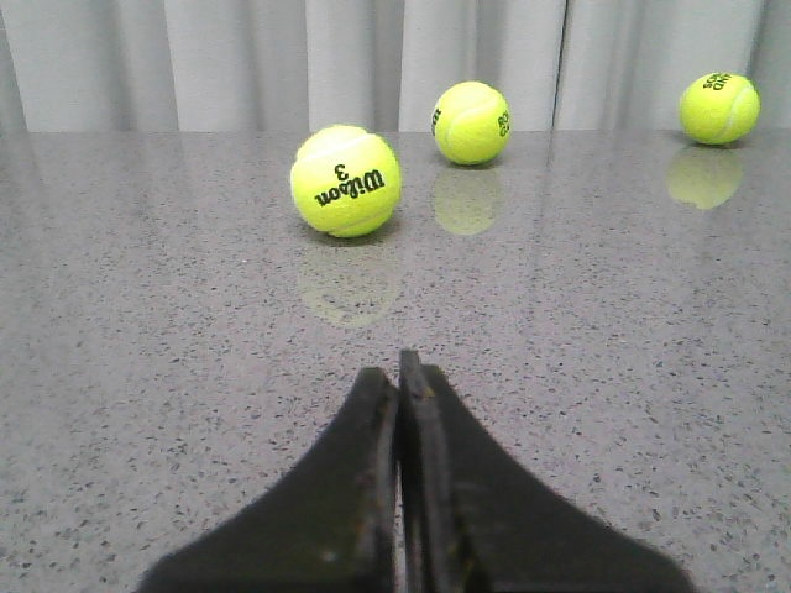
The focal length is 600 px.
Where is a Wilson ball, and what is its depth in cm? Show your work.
Location: (346, 182)
Opposite edges: (345, 126), (345, 237)
Apparent span = 237 - 126 = 111 px
Physical span ~ 6.8 cm
Depth = focal length * physical span / apparent span = 600 * 6.8 / 111 = 36.8 cm
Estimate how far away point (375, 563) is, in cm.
6.0
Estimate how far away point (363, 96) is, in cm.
64.2
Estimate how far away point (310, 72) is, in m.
0.621
